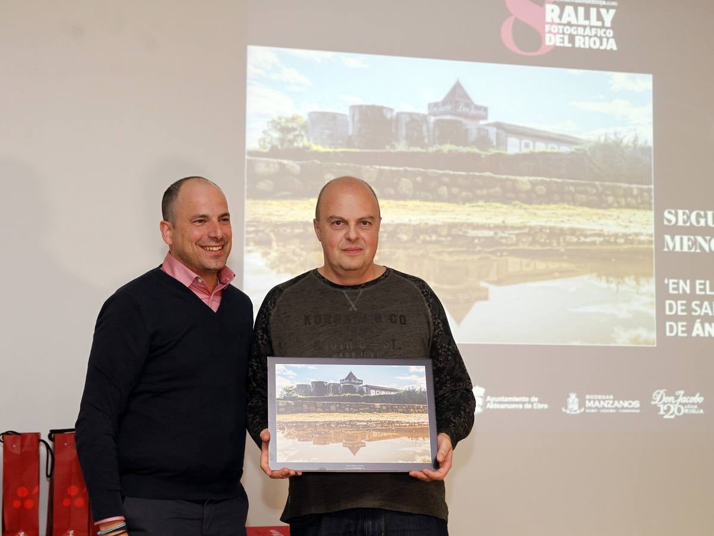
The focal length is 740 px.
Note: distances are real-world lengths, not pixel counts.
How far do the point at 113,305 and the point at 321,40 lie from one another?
2257mm

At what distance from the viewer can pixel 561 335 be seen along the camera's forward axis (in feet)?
13.0

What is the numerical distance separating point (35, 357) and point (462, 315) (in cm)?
212

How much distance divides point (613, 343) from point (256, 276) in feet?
6.34

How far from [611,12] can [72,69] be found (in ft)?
9.52

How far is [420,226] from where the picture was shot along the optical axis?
12.8ft

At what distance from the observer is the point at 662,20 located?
4.20 meters

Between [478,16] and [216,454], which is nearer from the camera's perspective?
[216,454]

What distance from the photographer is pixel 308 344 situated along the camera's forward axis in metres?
2.12

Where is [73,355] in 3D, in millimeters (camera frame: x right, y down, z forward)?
(-1374, 425, 3590)

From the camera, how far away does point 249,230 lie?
3.75 m

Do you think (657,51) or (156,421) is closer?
(156,421)

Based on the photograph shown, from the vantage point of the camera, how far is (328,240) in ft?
7.08

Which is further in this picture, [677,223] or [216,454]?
[677,223]

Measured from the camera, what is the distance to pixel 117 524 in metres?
1.96

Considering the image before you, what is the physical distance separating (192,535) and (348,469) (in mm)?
491

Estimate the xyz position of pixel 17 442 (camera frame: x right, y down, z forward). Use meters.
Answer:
(-1.42, 0.73, 3.10)

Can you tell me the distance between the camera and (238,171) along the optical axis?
378cm

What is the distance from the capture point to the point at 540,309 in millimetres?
3947

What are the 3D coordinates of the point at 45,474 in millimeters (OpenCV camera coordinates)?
(-1467, 971, 3490)

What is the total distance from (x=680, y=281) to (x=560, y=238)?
0.73 meters
